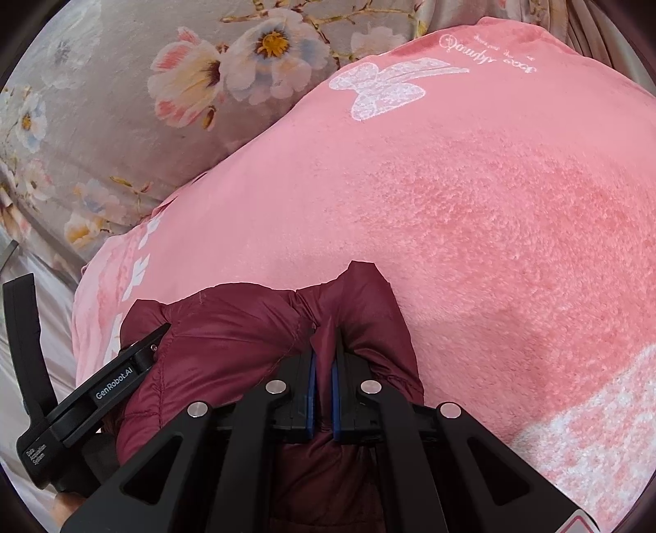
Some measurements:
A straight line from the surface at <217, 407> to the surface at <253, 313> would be 6.7cm long.
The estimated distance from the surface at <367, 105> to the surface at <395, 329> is 32.2cm.
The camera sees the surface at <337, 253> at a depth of 17.2cm.
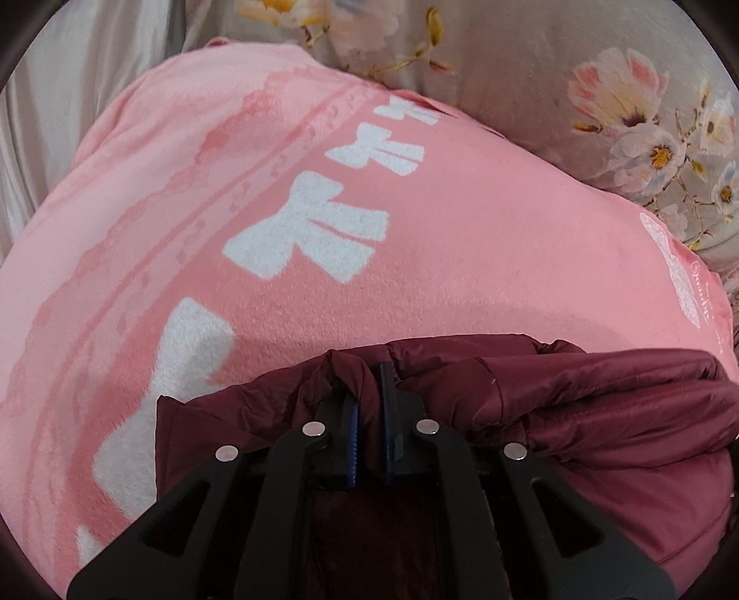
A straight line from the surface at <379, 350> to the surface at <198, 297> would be 10.4cm long.
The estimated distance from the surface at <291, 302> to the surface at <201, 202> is 13.1cm.
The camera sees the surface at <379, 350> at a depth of 13.0cm.
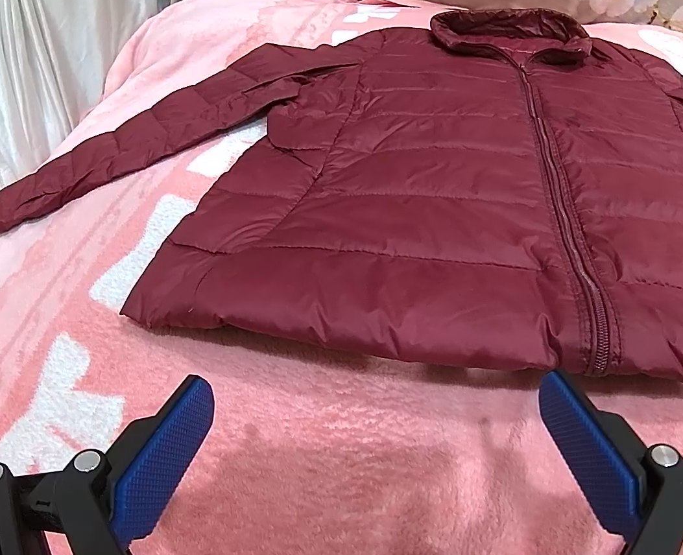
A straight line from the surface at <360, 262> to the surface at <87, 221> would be 28.2cm long.
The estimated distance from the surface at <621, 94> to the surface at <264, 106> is 40.6cm.
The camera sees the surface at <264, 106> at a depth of 37.1cm.
